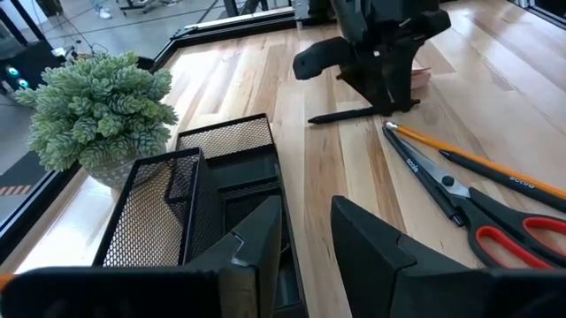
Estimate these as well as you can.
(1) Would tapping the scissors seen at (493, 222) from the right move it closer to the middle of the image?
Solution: yes
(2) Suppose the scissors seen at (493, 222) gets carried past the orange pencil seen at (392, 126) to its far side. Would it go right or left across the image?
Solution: left
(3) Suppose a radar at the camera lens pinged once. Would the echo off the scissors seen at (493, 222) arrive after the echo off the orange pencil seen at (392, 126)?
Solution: no
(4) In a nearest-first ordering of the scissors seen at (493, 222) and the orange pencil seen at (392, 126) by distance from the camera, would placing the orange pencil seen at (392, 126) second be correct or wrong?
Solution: correct
